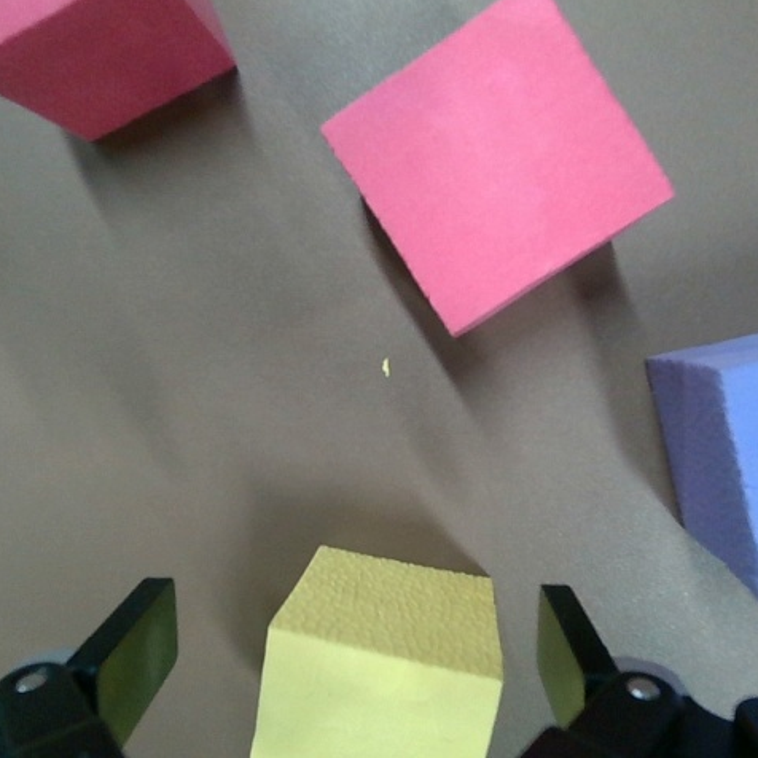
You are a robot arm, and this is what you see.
### Which of the salmon-pink block located at (496, 156) and the yellow block located at (382, 658) is closer to the fingertips of the robot arm?
The yellow block

